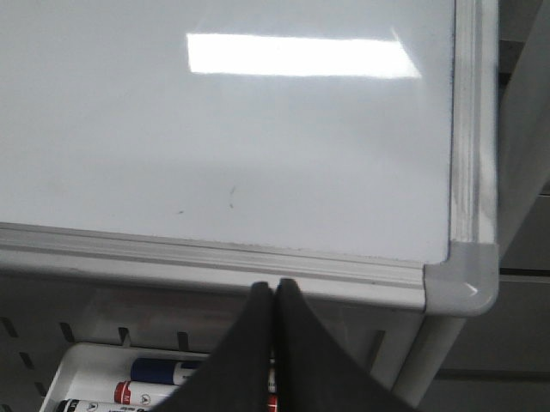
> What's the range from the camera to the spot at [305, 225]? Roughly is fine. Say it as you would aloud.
Twenty centimetres
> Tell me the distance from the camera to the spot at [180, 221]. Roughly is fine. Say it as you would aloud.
Twenty centimetres
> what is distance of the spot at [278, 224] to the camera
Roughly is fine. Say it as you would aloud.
Twenty centimetres
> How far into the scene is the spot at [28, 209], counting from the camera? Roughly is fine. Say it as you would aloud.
Twenty centimetres
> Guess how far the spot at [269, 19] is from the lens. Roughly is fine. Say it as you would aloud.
Twenty-one centimetres
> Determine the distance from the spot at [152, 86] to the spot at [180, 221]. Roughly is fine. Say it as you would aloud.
Seven centimetres
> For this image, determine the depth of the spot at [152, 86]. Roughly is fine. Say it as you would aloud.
Twenty-one centimetres
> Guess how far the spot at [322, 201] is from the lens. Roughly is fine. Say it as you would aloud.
Twenty-one centimetres
